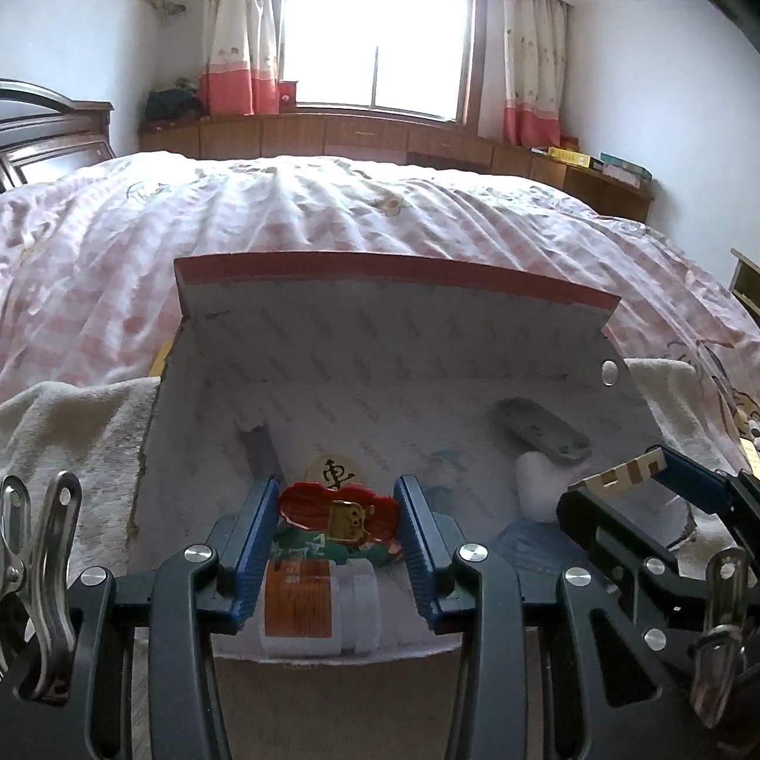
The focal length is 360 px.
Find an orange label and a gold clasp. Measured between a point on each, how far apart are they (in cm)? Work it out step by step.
Orange label: at (305, 602), depth ≈ 10.9 cm
Gold clasp: at (338, 513), depth ≈ 11.1 cm
Difference in the image plane ≈ 3.6 cm
Depth difference = 11.1 - 10.9 = 0.2 cm
Distance = sqrt(difference in the image plane^2 + depth difference^2) = sqrt(3.6^2 + 0.2^2) = 3.6 cm
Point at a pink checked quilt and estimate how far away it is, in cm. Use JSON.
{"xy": [279, 215], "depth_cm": 36.0}
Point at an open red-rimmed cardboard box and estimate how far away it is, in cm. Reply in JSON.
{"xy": [396, 275], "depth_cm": 17.5}
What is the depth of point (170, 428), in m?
0.158
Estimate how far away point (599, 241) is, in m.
0.462
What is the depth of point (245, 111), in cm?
167.5
